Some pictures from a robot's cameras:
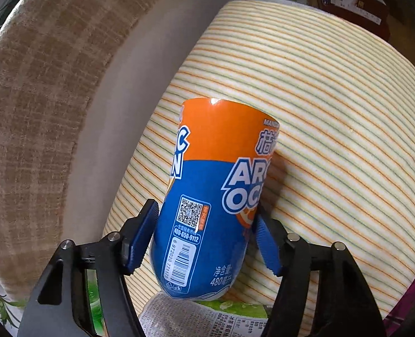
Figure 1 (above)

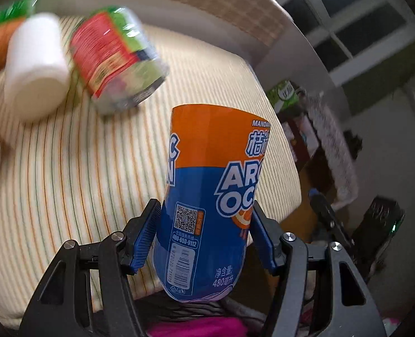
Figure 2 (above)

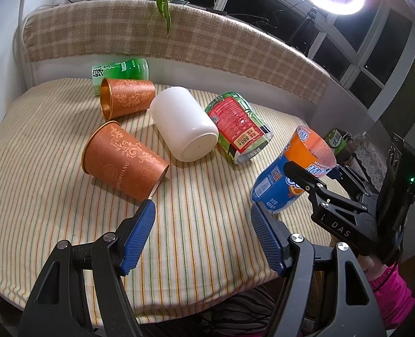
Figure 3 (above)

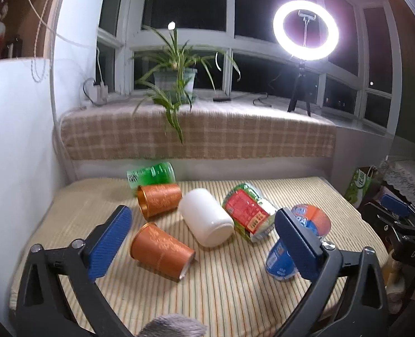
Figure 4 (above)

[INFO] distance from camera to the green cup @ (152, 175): 40.0 cm
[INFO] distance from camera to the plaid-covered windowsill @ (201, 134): 44.5 cm
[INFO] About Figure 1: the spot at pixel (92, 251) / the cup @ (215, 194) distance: 7.0 cm
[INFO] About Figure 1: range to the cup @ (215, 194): 7.9 cm
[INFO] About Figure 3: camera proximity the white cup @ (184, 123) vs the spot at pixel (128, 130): The white cup @ (184, 123)
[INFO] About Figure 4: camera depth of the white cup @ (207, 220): 27.0 cm
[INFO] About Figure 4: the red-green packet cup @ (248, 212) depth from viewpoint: 28.9 cm
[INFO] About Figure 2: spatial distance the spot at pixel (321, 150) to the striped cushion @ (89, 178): 113.2 cm
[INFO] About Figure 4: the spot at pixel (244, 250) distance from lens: 28.9 cm
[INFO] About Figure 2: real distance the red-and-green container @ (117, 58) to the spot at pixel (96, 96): 3.6 cm
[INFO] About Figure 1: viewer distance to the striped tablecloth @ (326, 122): 11.2 cm
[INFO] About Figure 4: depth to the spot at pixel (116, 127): 39.9 cm
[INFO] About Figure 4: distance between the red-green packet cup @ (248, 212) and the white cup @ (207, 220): 7.6 cm
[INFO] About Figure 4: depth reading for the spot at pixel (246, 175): 52.9 cm
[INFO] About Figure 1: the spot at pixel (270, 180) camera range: 12.7 cm
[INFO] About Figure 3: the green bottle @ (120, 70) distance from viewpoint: 25.6 cm
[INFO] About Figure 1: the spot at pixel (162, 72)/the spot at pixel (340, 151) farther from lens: The spot at pixel (162, 72)
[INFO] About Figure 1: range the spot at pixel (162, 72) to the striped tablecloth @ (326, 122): 18.9 cm
